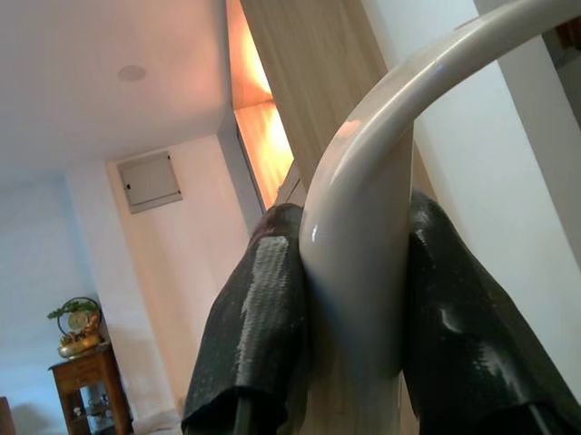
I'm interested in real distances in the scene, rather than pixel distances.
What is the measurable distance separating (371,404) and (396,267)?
30mm

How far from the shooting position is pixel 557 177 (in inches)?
33.44

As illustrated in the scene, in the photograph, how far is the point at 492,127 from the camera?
0.942 metres

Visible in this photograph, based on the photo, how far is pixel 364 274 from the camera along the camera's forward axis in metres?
0.064

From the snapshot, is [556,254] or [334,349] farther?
[556,254]

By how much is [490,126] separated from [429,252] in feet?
3.410

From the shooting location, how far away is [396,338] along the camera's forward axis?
0.068 metres

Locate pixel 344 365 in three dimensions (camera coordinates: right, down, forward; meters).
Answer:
(0.010, 0.030, 0.070)

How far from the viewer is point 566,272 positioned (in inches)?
34.11

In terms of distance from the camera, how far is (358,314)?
2.60 inches

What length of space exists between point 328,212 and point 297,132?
4.045ft

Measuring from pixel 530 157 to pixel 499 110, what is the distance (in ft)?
0.461

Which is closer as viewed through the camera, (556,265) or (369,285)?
(369,285)

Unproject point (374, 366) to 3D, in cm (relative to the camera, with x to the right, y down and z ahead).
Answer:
(1.6, 2.9, 6.9)

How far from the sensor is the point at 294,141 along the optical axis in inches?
49.66

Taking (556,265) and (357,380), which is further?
(556,265)

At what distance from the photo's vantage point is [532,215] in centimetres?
89.9

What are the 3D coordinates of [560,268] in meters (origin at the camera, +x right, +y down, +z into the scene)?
(0.648, 0.137, 0.877)

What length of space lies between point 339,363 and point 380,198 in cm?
3.3

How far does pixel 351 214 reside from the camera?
0.206 feet

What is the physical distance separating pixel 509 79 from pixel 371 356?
3.303ft
